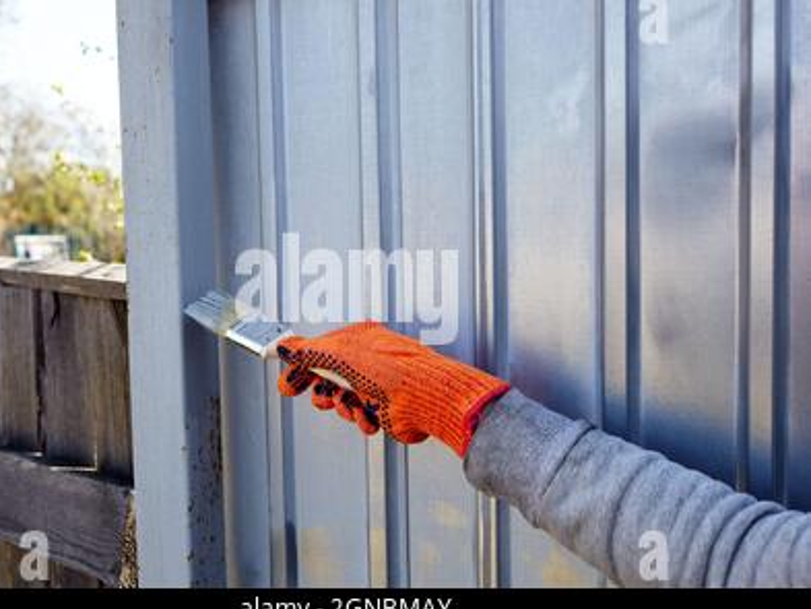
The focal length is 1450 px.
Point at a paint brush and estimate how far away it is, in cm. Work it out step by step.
Position in the image: (248, 329)
Endpoints: (197, 302), (351, 387)
Apparent size = sqrt((351 - 197)^2 + (387 - 302)^2) = 176 px
Physical size: about 15.0 cm
Depth = focal length * physical size / apparent size = 1450 * 15.0 / 176 = 123.6 cm
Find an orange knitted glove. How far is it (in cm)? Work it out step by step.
Position in the image: (391, 385)
Endpoints: (279, 354), (483, 409)
Apparent size = sqrt((483 - 279)^2 + (409 - 354)^2) = 211 px
Physical size: about 16.4 cm
Depth = focal length * physical size / apparent size = 1450 * 16.4 / 211 = 112.7 cm
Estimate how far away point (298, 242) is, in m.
1.29
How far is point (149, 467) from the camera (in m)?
1.35
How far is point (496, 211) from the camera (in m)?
1.17
